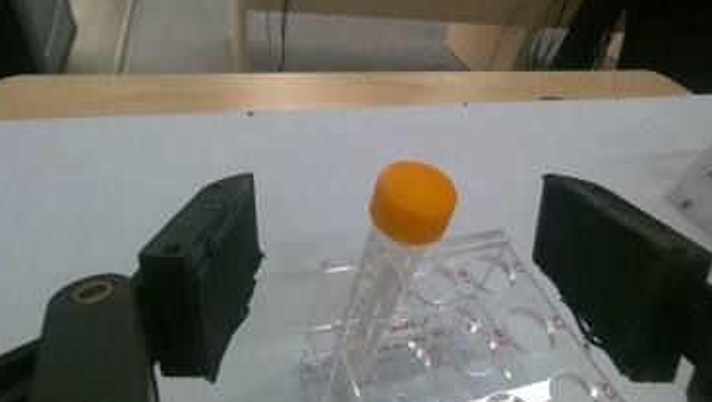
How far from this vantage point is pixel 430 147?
13.23 inches

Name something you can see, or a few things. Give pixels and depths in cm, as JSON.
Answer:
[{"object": "white rack", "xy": [467, 337], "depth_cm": 13.7}]

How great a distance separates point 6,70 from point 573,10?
189.6cm

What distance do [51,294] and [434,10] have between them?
1.57 metres

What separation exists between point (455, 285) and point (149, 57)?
1.90 metres

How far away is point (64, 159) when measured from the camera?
0.26 m

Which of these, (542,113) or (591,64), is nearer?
(542,113)

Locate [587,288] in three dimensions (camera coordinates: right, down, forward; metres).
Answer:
(0.050, 0.019, 0.091)

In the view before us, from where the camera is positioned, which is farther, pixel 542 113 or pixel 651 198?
pixel 542 113

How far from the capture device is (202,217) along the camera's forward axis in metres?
0.07

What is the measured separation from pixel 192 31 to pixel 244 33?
64.8 centimetres

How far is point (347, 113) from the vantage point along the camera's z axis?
1.156 feet

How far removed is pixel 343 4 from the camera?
1422 mm

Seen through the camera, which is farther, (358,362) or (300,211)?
(300,211)

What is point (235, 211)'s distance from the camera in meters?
0.08

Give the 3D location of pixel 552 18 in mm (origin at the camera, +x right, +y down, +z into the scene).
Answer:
(775, -722, 1642)

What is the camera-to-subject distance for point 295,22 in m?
2.18

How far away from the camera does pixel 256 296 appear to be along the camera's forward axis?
0.21 meters
